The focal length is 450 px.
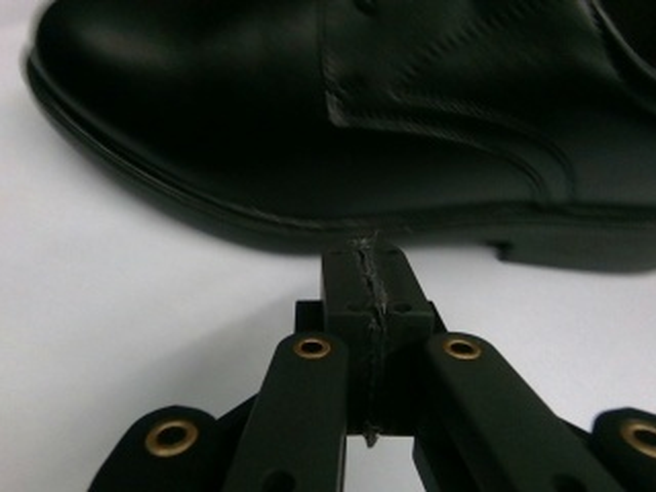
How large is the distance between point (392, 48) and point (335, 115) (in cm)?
2.6

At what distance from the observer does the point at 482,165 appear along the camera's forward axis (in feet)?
0.476

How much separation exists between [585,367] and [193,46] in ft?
0.600

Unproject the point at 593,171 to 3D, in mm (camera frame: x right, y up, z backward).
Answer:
(85, 24, -144)

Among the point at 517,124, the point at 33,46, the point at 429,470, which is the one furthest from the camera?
the point at 33,46

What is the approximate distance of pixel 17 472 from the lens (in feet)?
0.449

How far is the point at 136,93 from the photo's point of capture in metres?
0.156

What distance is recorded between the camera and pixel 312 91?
0.138 m

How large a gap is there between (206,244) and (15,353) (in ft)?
0.252

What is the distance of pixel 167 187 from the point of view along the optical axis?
169mm

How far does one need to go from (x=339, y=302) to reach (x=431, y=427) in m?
0.026

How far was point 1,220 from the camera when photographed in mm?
180

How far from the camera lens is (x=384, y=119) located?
138 mm

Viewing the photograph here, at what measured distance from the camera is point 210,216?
0.562 ft

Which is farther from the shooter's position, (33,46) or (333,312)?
(33,46)

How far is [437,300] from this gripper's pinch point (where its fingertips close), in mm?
74

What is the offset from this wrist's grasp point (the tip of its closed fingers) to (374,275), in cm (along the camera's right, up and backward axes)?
(0.2, 0.1, 2.1)

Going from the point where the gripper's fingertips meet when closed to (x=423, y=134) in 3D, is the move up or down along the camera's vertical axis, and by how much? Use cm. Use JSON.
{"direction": "up", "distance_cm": 4.2}

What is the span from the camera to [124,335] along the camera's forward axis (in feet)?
0.524

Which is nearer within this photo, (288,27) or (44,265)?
(288,27)

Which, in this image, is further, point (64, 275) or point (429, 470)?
point (64, 275)

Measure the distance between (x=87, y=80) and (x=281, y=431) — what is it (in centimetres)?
15.6

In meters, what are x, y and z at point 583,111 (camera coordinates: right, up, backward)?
(0.073, 0.038, -0.128)

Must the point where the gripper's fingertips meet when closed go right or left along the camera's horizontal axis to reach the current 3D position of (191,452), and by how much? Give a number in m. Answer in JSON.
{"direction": "left", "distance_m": 0.024}

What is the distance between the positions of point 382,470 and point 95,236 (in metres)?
0.141

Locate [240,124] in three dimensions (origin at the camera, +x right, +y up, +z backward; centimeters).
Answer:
(-3.0, 4.1, -15.0)

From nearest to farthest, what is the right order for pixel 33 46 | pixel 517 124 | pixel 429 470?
pixel 429 470, pixel 517 124, pixel 33 46
